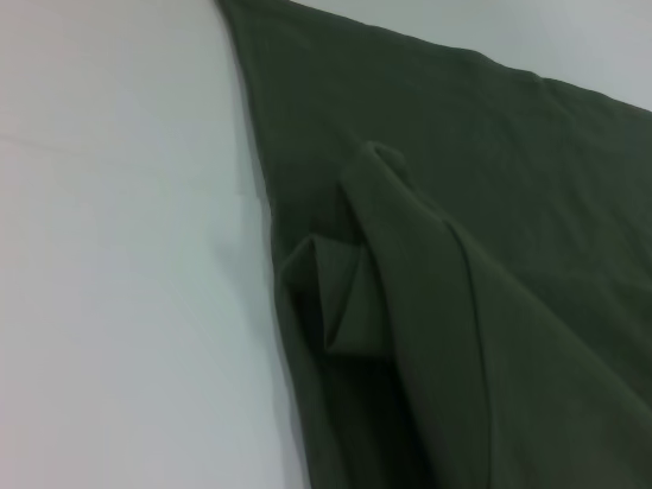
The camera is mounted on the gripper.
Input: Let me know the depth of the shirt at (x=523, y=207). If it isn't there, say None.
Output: 39.5 centimeters
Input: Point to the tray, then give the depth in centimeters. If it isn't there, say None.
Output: None
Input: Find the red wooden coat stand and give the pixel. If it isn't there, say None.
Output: None
